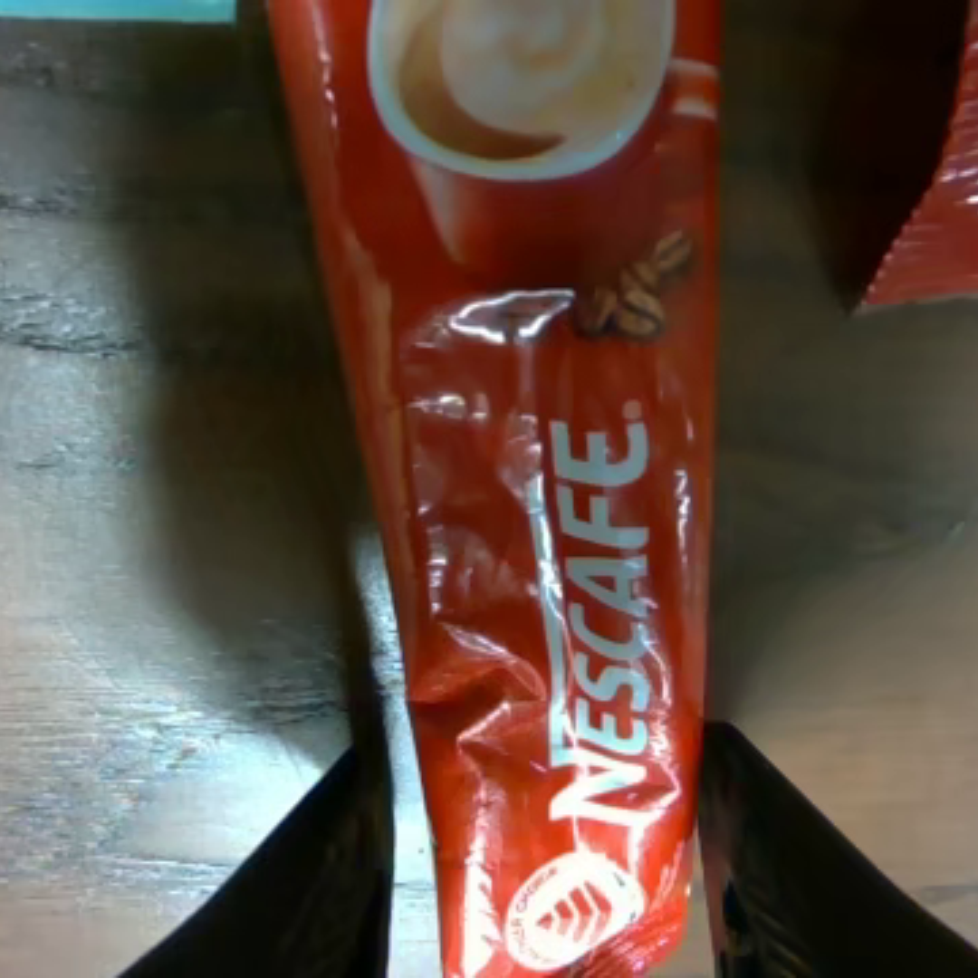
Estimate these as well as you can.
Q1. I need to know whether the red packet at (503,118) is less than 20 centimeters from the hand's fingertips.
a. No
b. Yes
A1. b

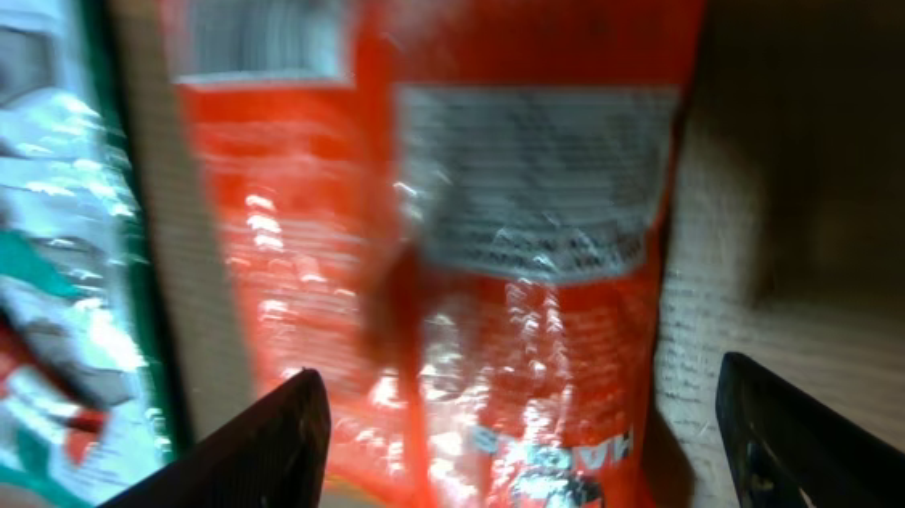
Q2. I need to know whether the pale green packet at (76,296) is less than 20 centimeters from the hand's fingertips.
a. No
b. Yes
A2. b

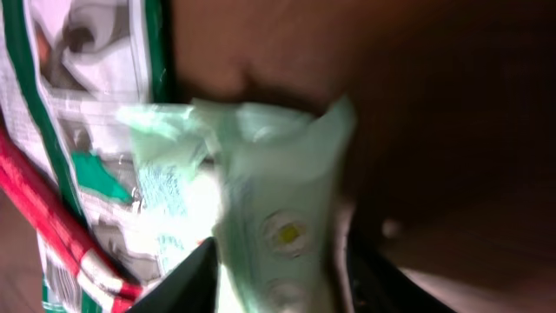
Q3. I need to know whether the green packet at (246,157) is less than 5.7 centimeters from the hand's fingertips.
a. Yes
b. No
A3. a

